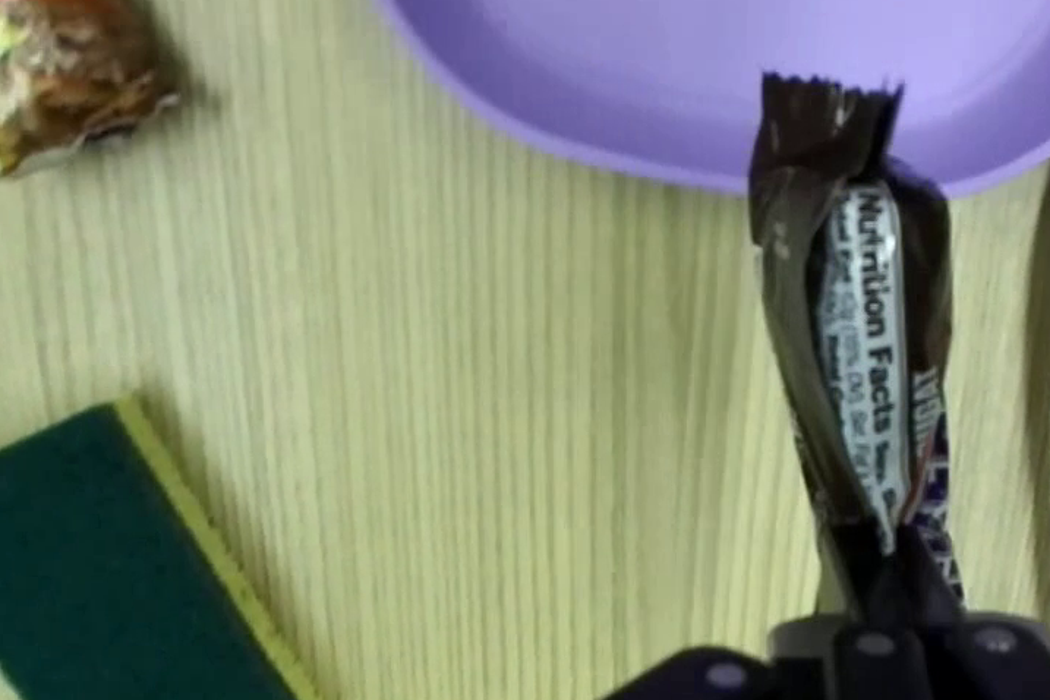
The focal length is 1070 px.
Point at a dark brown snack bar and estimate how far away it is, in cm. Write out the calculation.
Location: (850, 220)
Edge pixels: (845, 87), (859, 522)
Size in the image = sqrt((859 - 845)^2 + (522 - 87)^2) = 435 px
Real size: about 6.2 cm
Distance = focal length * real size / size in the image = 1070 * 6.2 / 435 = 15.3 cm
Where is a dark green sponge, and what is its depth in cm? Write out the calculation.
Location: (62, 539)
Edge pixels: (8, 678), (222, 545)
Size in the image = sqrt((222 - 8)^2 + (678 - 545)^2) = 252 px
Real size: about 7.1 cm
Distance = focal length * real size / size in the image = 1070 * 7.1 / 252 = 30.1 cm
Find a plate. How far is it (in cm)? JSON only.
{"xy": [608, 59], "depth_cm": 25.9}
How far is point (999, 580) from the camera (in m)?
0.309
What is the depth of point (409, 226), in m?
0.274
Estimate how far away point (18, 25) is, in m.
0.235
